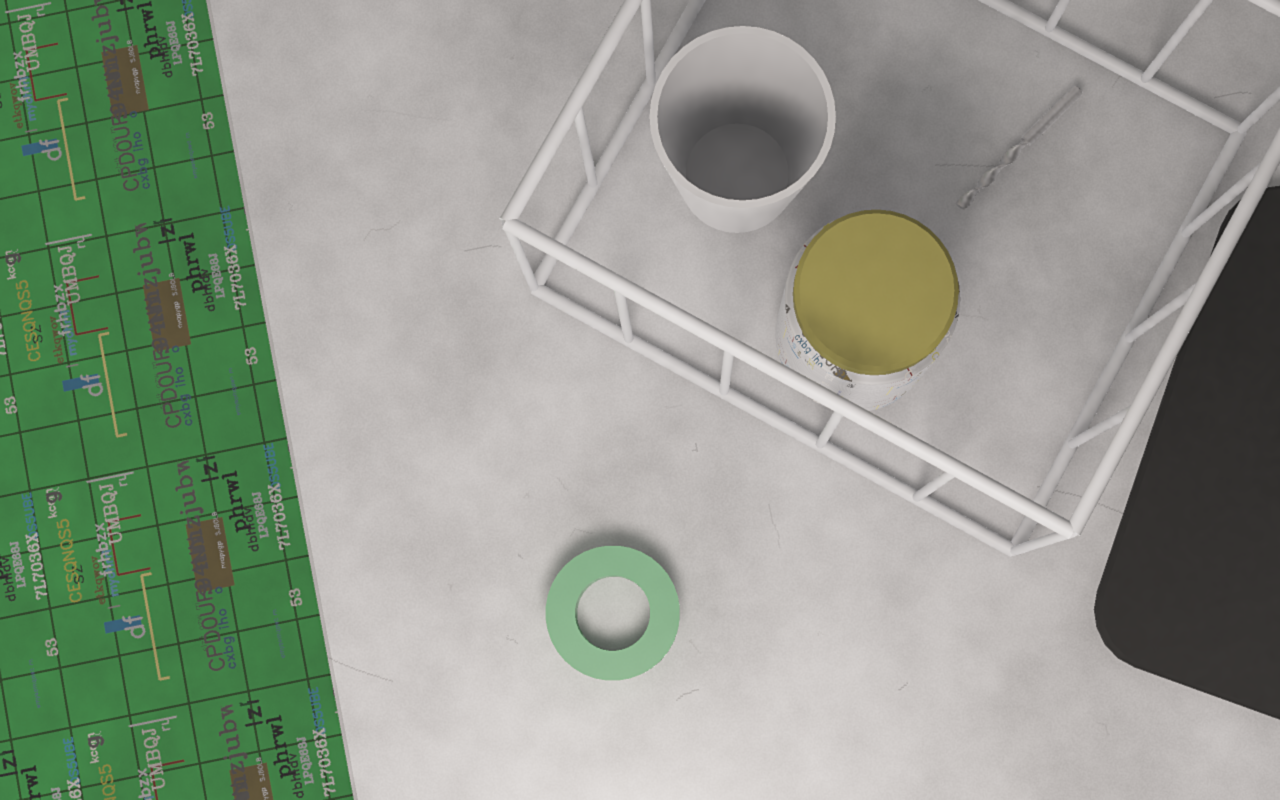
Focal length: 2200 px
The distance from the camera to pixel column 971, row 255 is 38.0 inches.
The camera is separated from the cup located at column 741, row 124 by 38.2 inches.
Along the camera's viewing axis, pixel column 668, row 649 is 36.6 inches out.
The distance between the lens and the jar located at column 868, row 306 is 33.0 inches.
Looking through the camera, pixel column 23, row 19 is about 76.5 inches away.
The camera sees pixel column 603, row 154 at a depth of 38.1 inches.
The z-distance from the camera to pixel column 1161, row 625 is 36.8 inches.
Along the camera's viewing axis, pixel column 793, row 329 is 33.8 inches out.
